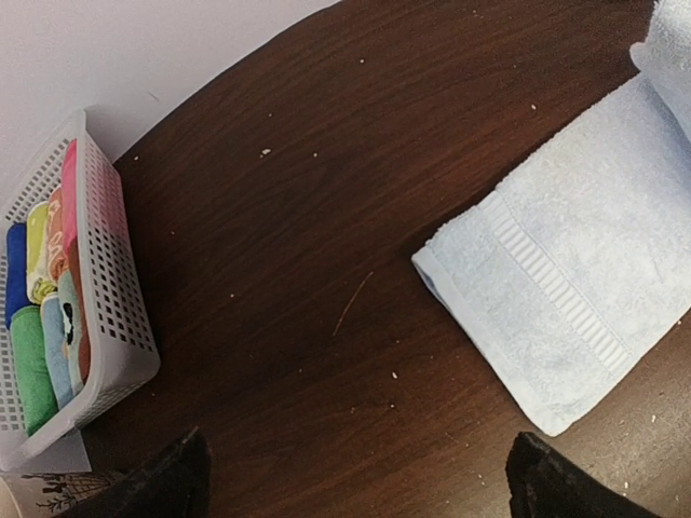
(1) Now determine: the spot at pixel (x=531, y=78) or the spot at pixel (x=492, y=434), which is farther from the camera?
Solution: The spot at pixel (x=531, y=78) is the more distant one.
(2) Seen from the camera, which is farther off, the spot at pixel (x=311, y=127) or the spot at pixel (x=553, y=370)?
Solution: Probably the spot at pixel (x=311, y=127).
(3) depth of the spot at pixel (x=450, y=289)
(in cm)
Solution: Estimated at 23.3 centimeters.
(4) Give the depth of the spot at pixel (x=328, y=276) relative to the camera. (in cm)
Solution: 27.9 centimeters.
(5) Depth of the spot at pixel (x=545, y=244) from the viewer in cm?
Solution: That's 23.2 centimeters.
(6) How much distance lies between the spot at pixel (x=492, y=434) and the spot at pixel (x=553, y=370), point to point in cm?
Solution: Best guess: 5.8 centimeters.
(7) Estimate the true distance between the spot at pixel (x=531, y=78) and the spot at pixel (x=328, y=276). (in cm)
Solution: About 25.9 centimeters.
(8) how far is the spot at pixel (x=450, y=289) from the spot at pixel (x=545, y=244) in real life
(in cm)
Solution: Around 7.8 centimeters.
